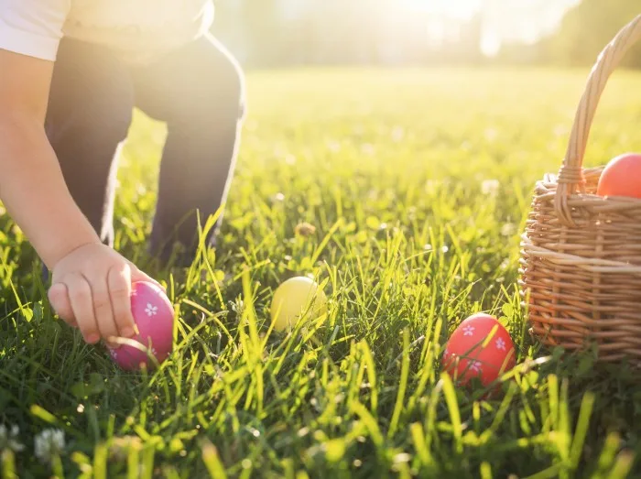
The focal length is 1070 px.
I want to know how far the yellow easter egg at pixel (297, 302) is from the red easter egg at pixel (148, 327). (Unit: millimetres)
About 126 millimetres apart.
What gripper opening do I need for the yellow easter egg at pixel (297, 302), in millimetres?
About 43 millimetres across.
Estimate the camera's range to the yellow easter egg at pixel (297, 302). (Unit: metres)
The camera is 0.811 metres from the yellow easter egg at pixel (297, 302).
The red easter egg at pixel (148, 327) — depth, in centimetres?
Looks like 73.6 centimetres.
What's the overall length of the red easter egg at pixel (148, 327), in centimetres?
My estimate is 5.9 centimetres.
